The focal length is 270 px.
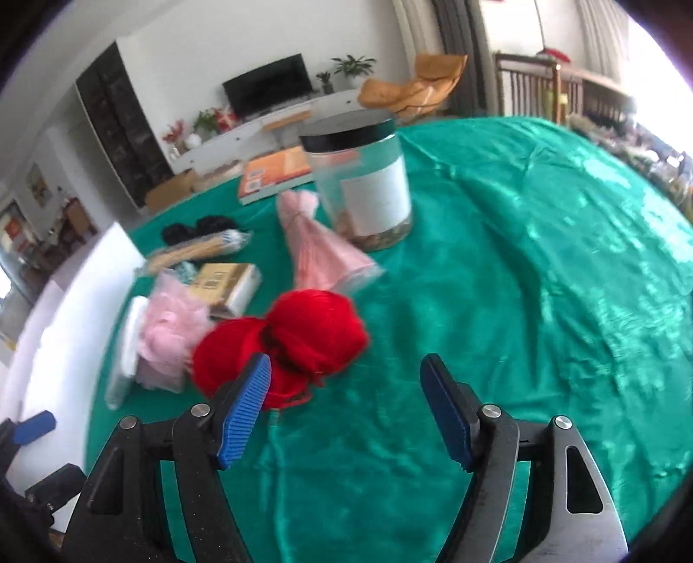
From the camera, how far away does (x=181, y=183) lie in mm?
2272

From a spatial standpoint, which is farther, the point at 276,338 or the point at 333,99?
the point at 333,99

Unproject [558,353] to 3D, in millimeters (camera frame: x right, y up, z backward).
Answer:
(122, -38, -111)

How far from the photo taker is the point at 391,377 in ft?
0.451

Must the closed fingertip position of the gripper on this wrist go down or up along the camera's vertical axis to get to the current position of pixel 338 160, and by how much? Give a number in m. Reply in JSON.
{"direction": "up", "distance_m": 0.113}

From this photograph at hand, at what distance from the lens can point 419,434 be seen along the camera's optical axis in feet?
0.369

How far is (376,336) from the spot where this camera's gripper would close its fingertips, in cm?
3.5

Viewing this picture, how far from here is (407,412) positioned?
122mm

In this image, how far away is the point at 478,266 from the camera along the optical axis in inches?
6.66

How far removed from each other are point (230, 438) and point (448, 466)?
0.318 ft

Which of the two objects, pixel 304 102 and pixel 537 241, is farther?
pixel 304 102

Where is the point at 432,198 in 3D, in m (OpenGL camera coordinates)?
(0.086, 0.083, -0.236)

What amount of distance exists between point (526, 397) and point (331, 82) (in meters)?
2.957

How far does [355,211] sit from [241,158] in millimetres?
2876

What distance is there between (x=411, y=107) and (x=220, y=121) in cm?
200.6

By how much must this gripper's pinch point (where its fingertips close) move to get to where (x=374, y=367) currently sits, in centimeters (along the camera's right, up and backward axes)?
(1.7, -0.9, -1.5)

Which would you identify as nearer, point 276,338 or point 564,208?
point 276,338

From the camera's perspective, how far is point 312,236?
0.609ft

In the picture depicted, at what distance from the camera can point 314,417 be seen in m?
0.133

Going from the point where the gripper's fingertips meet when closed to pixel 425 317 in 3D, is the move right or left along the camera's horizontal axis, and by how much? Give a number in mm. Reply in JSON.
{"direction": "right", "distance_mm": 49}

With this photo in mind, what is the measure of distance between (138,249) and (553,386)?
1.930ft

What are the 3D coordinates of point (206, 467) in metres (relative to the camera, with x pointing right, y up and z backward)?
(-0.033, -0.044, -0.048)

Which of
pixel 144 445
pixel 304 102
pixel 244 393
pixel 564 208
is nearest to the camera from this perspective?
pixel 144 445

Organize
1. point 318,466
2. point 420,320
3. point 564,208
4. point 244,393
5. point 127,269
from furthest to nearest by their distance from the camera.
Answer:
point 127,269 > point 564,208 > point 420,320 > point 318,466 > point 244,393

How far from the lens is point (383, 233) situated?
195 millimetres

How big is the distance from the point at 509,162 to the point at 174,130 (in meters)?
3.348

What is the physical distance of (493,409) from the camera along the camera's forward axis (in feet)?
0.225
